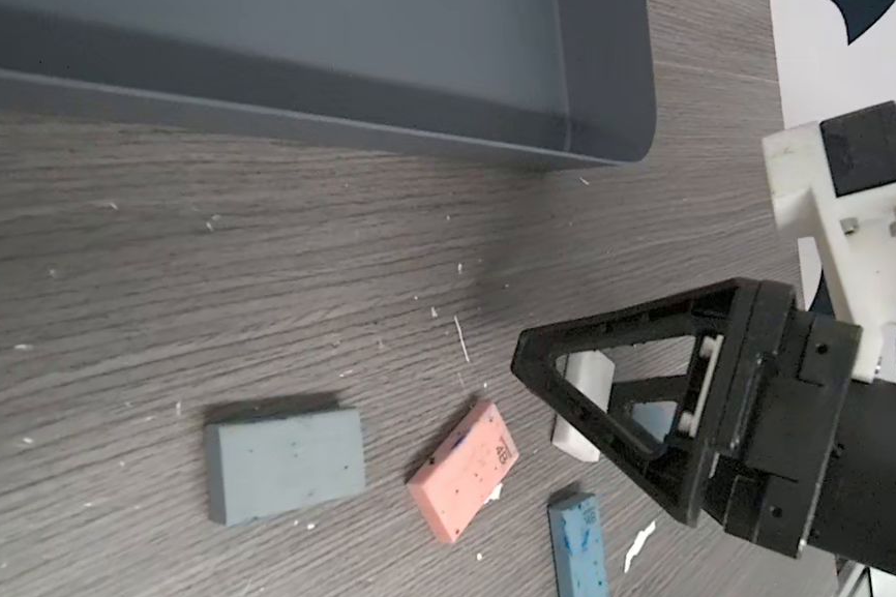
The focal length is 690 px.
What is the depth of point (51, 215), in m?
0.161
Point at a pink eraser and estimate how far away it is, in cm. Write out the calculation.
Location: (453, 486)
Edge pixels: (425, 518), (505, 427)
Apparent size = √((505 − 425)² + (518 − 427)²) = 121 px
Physical size ≈ 4.6 cm
Depth = focal length × physical size / apparent size = 690 × 4.6 / 121 = 26.2 cm
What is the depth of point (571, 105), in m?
0.316
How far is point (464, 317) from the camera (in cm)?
26.5
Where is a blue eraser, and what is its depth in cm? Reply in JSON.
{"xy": [577, 516], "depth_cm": 29.8}
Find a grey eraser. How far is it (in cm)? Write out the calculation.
Location: (280, 465)
Edge pixels: (209, 475), (363, 458)
Apparent size = √((363 − 209)² + (475 − 458)²) = 155 px
Physical size ≈ 4.5 cm
Depth = focal length × physical size / apparent size = 690 × 4.5 / 155 = 20.0 cm
